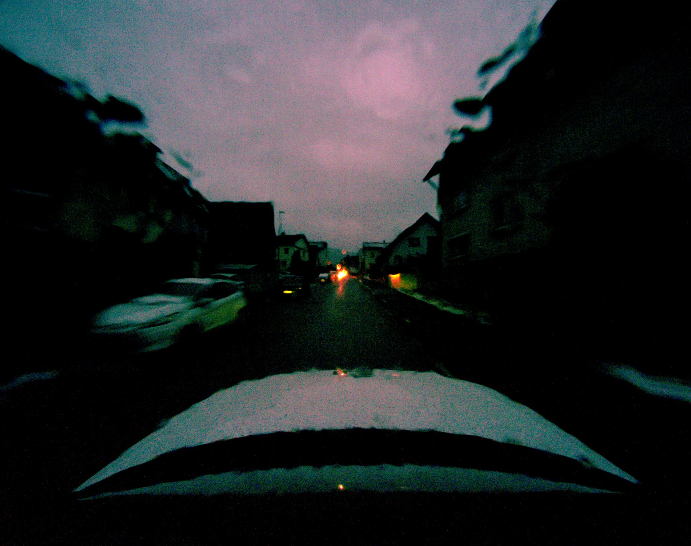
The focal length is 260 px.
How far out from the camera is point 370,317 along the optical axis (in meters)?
8.63

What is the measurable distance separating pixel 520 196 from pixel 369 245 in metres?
60.5

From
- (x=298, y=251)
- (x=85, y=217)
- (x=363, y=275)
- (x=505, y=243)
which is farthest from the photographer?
(x=363, y=275)

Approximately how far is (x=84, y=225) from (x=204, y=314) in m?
11.2

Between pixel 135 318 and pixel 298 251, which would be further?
pixel 298 251

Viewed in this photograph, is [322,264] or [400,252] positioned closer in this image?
[400,252]

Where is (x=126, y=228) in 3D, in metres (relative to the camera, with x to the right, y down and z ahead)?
(-12.22, -2.33, 14.11)

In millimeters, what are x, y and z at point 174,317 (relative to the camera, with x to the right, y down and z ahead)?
(-3332, 857, 4910)

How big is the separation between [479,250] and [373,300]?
5812mm

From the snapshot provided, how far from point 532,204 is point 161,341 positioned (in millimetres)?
10511

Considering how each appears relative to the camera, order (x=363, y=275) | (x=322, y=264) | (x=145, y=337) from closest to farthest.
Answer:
(x=145, y=337) < (x=363, y=275) < (x=322, y=264)

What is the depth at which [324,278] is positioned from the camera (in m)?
39.2

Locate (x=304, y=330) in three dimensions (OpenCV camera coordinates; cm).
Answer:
(-122, 156, 693)

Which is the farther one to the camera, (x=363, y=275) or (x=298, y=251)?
(x=363, y=275)

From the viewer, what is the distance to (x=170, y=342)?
15.6ft

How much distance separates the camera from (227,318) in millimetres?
6706

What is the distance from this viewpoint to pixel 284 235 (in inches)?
2095

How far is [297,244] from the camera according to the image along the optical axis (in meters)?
50.6

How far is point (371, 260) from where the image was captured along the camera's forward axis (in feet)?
226

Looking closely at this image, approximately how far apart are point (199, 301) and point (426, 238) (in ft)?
123

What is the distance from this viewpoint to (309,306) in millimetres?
11723

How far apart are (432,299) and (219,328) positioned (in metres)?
8.92

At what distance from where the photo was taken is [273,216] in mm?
25129
